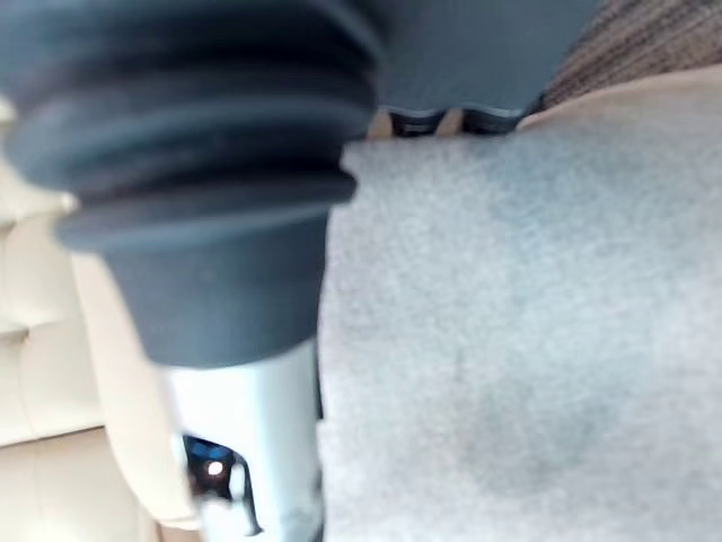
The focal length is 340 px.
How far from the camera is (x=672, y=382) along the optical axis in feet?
0.420

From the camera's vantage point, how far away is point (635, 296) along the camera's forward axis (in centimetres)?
13.5

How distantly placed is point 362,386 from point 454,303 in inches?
2.07

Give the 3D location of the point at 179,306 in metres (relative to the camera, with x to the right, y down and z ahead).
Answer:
(-0.038, 0.005, 0.074)

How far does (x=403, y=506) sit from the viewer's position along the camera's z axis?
124 mm

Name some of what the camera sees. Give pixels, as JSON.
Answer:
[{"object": "beige upholstery", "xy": [46, 340]}]

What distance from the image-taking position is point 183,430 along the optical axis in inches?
3.07

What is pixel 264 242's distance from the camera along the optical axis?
0.066 metres

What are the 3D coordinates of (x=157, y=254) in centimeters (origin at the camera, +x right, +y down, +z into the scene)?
(-4.0, -0.6, 6.8)

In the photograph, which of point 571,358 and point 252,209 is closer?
point 252,209

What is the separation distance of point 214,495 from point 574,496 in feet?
0.438

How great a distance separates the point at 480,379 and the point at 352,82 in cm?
11.8

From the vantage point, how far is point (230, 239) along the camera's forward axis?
0.062m

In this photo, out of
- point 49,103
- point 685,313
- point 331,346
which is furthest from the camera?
point 685,313

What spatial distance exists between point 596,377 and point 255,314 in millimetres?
138

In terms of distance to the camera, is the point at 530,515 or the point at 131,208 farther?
the point at 530,515

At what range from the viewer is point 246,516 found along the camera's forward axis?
0.079m

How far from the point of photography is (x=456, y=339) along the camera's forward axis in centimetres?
13.7
